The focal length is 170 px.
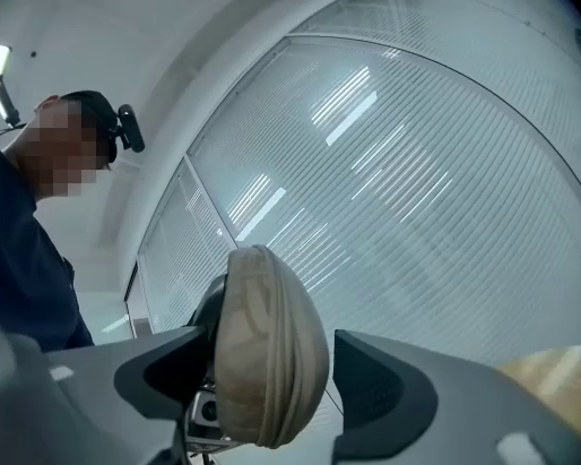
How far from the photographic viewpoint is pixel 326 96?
605 mm

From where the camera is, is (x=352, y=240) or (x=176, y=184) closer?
(x=352, y=240)

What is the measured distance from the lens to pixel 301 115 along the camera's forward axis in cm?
65.1

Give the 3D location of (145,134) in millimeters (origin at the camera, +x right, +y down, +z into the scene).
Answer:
(-1608, -1182, 1419)

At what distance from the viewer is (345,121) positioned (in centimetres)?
55.1

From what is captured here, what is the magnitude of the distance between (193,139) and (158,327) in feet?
4.695

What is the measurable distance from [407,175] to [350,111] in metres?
0.312

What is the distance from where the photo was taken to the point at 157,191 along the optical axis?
1.193 metres

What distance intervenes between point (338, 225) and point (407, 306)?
288 millimetres

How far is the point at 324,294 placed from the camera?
1.589ft

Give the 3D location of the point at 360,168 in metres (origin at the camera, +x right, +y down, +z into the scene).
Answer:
(0.215, -0.198, 0.505)

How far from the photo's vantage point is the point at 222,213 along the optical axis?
2.517ft

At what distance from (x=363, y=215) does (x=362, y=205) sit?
1.20 inches

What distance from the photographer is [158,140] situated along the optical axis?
1.487 m

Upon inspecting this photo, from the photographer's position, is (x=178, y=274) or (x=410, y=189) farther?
(x=178, y=274)

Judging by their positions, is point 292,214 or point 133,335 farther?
point 133,335

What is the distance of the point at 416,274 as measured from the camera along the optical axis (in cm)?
38.3
